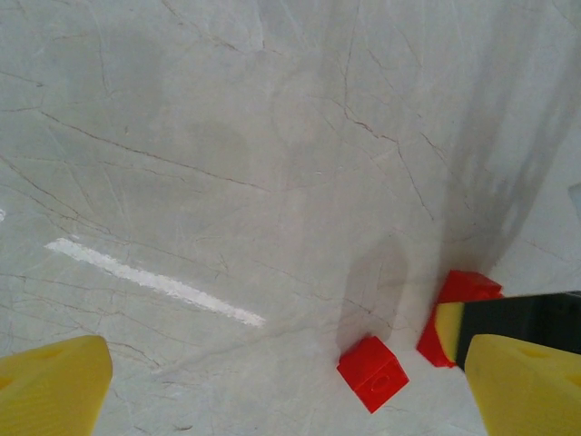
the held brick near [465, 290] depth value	8.7 inches
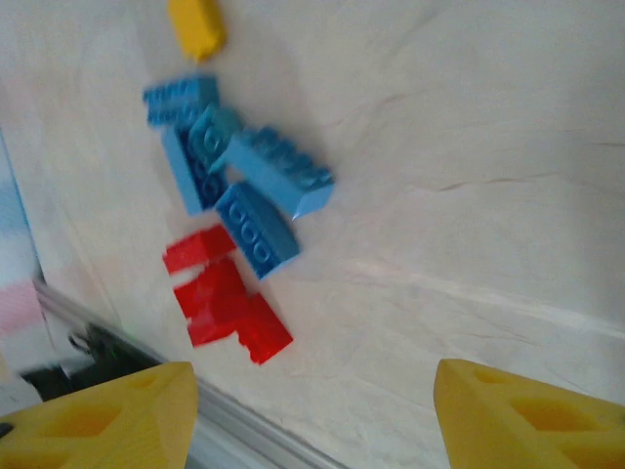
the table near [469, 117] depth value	7.1 inches
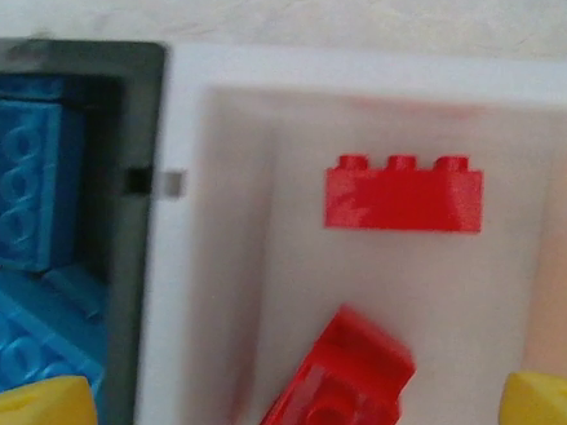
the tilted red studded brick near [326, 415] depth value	6.0 inches
